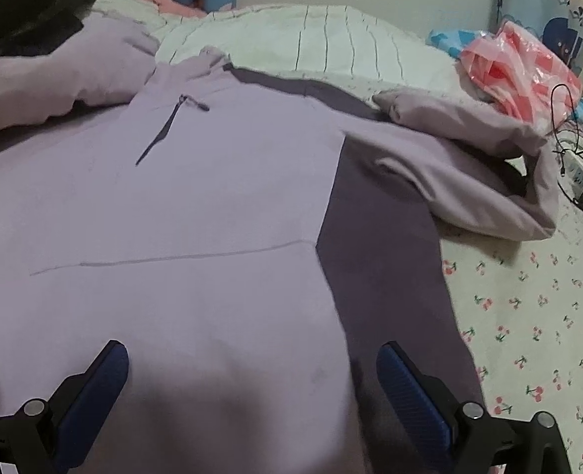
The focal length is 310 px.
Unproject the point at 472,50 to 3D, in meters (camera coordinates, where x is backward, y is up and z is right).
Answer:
(-0.533, 0.443, 0.444)

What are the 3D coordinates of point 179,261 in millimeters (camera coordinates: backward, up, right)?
(-159, -13, -61)

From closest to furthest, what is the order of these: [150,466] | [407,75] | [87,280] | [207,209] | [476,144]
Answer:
[150,466] < [87,280] < [207,209] < [476,144] < [407,75]

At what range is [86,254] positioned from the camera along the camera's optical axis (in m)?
0.153

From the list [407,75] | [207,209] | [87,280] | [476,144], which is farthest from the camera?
[407,75]

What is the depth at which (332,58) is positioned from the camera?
54.3cm

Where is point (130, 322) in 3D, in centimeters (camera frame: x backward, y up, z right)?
(-12.8, -4.0, -7.6)

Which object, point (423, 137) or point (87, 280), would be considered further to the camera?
point (423, 137)

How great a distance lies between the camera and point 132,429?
98mm

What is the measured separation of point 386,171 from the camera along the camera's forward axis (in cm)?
22.8

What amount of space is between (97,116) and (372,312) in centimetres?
36.6

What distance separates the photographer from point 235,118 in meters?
0.297

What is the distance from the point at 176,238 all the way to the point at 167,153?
0.110 metres

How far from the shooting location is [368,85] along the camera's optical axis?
486mm

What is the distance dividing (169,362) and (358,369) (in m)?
0.087

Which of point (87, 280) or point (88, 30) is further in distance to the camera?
point (88, 30)

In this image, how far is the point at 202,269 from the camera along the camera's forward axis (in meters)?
0.157

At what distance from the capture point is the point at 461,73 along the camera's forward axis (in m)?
0.582

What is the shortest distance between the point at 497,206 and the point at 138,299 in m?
0.255

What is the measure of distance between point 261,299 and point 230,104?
262mm

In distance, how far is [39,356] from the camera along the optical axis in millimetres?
102

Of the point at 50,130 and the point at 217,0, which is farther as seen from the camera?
the point at 217,0

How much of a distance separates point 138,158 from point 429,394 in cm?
26.2
